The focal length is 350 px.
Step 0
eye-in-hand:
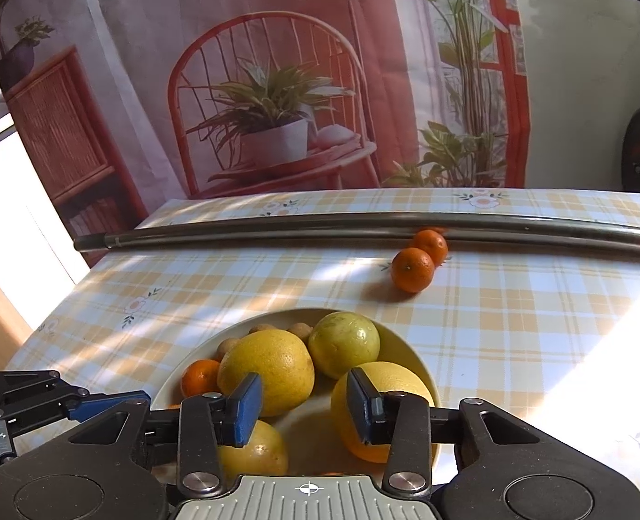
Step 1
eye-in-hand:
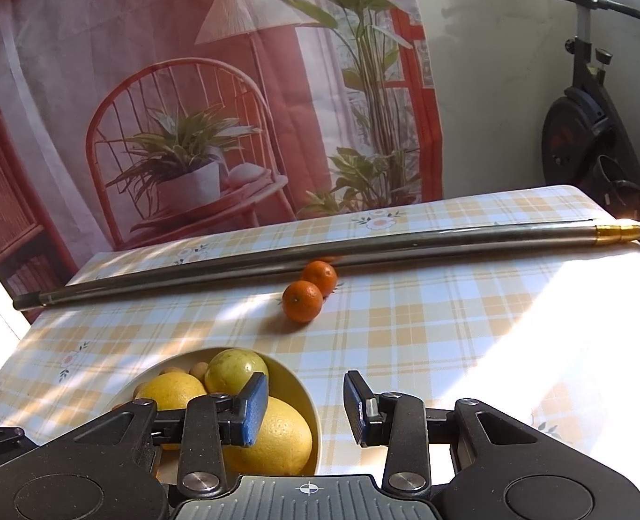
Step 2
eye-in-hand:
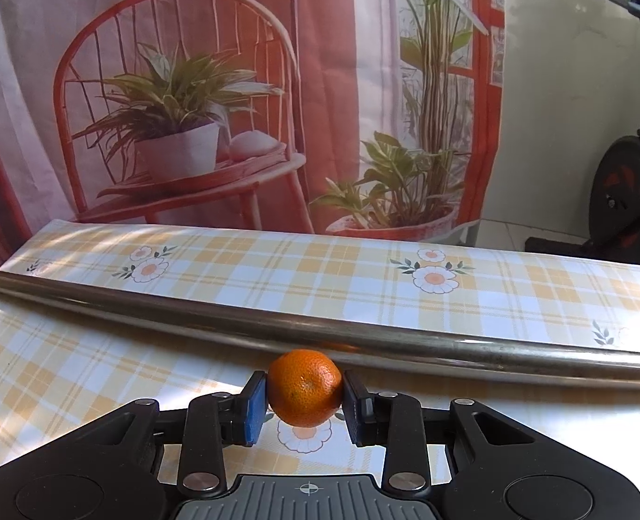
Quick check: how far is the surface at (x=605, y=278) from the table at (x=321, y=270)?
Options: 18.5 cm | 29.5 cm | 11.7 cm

29.5 cm

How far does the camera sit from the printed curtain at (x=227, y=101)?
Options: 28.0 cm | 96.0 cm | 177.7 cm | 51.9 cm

51.9 cm

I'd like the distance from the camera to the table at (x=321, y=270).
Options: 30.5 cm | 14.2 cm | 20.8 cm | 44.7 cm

30.5 cm

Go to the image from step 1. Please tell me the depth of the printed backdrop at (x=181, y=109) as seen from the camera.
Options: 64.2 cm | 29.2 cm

64.2 cm

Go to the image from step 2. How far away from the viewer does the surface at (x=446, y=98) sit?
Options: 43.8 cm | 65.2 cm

65.2 cm

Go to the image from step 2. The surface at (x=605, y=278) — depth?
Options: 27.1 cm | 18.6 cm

27.1 cm

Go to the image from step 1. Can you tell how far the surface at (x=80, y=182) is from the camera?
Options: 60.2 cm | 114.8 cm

60.2 cm

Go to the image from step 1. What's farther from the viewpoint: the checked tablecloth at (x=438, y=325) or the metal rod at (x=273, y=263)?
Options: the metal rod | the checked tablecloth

the metal rod

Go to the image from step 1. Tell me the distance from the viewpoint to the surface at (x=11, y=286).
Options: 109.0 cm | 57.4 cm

57.4 cm

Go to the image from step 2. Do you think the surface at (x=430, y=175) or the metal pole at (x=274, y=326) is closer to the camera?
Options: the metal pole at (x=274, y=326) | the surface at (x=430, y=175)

the metal pole at (x=274, y=326)

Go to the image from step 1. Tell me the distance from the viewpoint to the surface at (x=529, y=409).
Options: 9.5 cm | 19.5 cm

19.5 cm

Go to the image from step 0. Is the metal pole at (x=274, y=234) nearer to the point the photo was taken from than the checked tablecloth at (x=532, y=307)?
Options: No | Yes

No

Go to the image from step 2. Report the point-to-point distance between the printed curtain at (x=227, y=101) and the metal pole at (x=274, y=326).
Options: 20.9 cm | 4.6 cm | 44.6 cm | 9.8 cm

44.6 cm

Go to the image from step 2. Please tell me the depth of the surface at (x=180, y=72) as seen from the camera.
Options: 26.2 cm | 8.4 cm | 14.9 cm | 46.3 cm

46.3 cm

